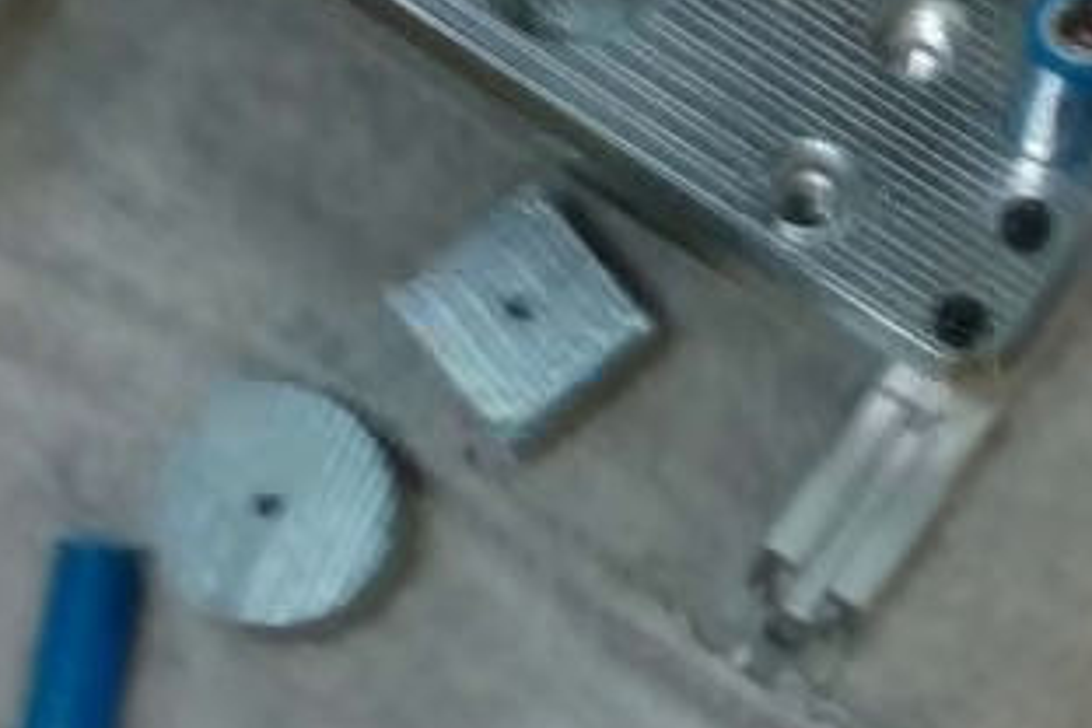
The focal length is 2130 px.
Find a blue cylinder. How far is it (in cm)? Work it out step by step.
Position in the image: (85, 642)
Opposite edges: (29, 689), (121, 708)
Apparent size = sqrt((121 - 29)^2 + (708 - 689)^2) = 94 px
Actual size: about 1.9 cm
Depth = focal length * actual size / apparent size = 2130 * 1.9 / 94 = 43.1 cm
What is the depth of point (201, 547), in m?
0.427
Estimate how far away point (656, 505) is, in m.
0.450
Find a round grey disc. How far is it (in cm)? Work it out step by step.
Position in the image: (281, 495)
Opposite edges: (166, 470), (392, 545)
Apparent size = sqrt((392 - 166)^2 + (545 - 470)^2) = 238 px
Actual size: about 4.9 cm
Depth = focal length * actual size / apparent size = 2130 * 4.9 / 238 = 43.9 cm
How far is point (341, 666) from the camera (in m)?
0.450
